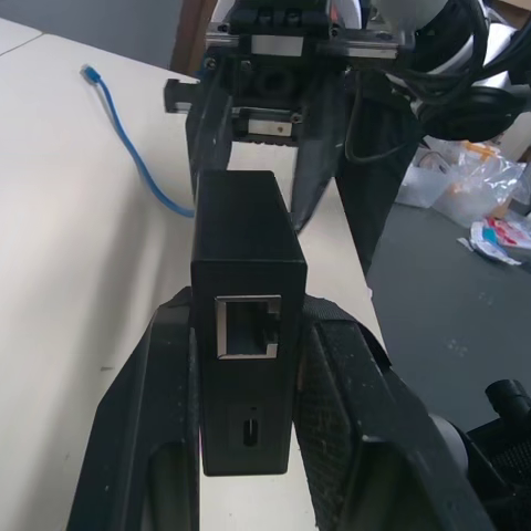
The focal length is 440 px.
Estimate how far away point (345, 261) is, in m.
0.347
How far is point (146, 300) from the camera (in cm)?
25.0
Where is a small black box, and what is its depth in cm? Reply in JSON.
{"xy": [249, 266], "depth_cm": 7.3}
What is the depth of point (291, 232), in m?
0.081
